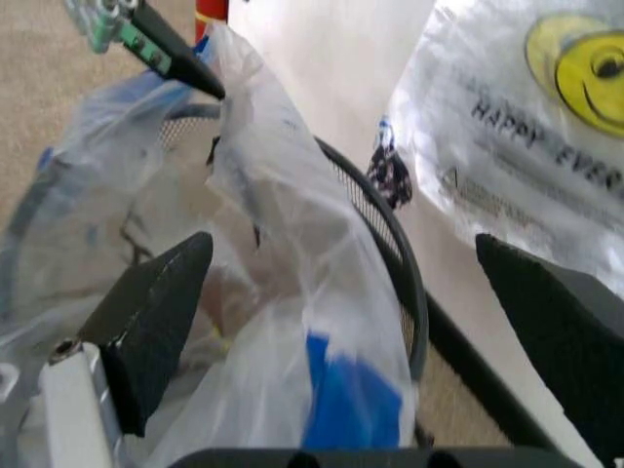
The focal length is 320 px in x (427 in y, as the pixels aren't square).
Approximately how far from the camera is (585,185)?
0.973ft

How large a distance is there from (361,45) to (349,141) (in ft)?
0.418

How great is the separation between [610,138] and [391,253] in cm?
22.2

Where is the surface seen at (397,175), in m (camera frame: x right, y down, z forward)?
(0.115, -0.058, 0.403)

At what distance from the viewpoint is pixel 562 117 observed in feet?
0.975

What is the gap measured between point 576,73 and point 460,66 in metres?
0.105

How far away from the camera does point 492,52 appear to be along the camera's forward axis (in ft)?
1.083

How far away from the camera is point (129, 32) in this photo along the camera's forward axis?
0.193m

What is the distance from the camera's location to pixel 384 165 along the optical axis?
0.412m

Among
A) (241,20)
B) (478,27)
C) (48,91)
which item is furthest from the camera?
(241,20)

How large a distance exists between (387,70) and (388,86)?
0.018 m

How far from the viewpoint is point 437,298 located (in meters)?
0.517

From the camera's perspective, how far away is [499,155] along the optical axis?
1.103 feet

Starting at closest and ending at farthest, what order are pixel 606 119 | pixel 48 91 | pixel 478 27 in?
pixel 606 119 < pixel 478 27 < pixel 48 91

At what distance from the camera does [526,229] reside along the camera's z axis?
1.105ft

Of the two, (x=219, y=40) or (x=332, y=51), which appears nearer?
(x=219, y=40)

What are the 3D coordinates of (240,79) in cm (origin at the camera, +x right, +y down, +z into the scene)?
(-4.5, -7.9, 21.4)

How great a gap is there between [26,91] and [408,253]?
81.3 cm

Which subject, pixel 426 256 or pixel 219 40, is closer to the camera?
pixel 219 40

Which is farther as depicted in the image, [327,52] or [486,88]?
[327,52]

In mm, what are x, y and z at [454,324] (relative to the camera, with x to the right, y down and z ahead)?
(235, 106, 500)

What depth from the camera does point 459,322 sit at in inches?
19.40

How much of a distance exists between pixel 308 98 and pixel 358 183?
44.1 cm
